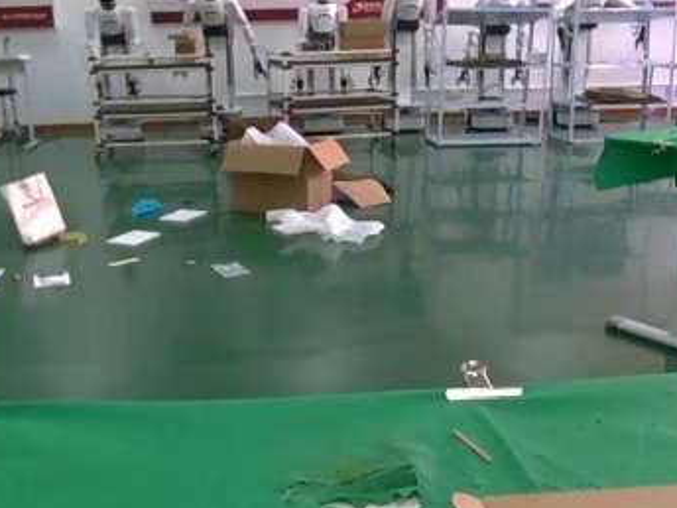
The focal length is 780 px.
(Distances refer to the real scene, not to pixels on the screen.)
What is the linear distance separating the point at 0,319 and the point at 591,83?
6299mm

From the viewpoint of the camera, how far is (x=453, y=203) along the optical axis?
4.83 m

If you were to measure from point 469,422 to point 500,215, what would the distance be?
395.0 centimetres

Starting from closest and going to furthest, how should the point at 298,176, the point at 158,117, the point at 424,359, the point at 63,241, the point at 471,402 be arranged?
the point at 471,402, the point at 424,359, the point at 63,241, the point at 298,176, the point at 158,117

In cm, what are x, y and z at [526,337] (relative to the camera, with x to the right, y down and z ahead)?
(67.7, 30.4, 283.5)

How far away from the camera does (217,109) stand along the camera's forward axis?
6.97 metres

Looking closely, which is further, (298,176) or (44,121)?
(44,121)

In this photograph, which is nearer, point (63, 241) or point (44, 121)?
point (63, 241)

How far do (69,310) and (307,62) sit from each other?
4.39 meters

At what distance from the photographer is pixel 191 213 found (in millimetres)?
4606

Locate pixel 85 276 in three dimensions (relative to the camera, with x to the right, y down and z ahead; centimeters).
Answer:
(-118.0, 10.5, 353.3)

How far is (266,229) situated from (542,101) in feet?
13.97

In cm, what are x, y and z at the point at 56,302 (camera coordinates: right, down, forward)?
(-120.6, 20.5, 322.0)

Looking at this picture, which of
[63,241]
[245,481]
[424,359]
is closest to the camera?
[245,481]

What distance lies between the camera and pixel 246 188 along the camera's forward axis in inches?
182.04

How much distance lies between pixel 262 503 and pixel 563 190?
15.983 ft

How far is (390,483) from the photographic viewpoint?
0.61 m

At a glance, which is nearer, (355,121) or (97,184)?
(97,184)

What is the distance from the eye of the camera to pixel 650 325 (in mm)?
2812

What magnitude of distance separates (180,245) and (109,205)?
41.96 inches

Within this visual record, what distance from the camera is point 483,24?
7.24 metres

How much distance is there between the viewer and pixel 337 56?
7.07 m

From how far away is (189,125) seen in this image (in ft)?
23.70
